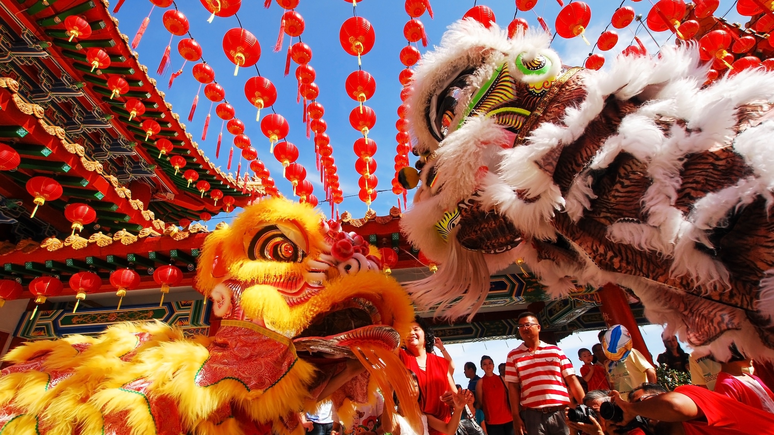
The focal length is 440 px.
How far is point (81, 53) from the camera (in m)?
7.038
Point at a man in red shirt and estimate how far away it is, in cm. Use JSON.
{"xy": [494, 400], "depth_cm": 493.6}
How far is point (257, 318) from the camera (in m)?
2.274
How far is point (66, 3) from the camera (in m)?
6.469
